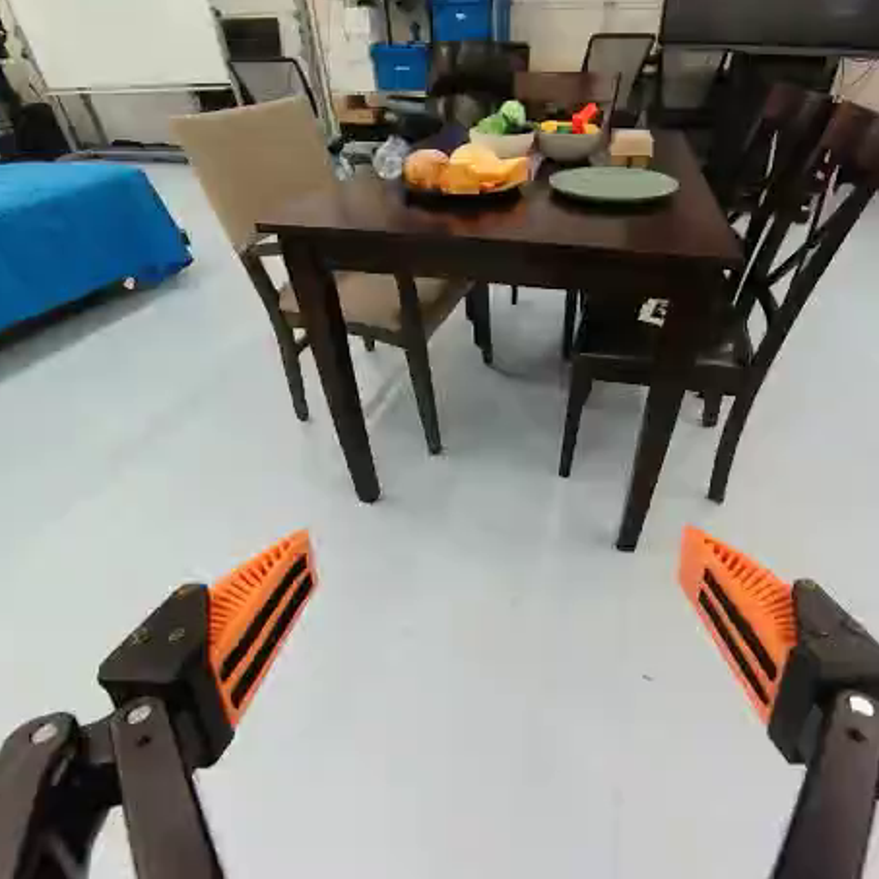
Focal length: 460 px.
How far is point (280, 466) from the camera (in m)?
1.311
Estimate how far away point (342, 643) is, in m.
0.935
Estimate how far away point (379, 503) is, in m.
1.199
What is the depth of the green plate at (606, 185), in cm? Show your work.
True size ≈ 24.8 cm
Opposite edges: (552, 185), (678, 185)
Apparent size = 678 − 552 = 126 px
Depth = focal length × true size / apparent size = 460 × 24.8 / 126 = 90.5 cm
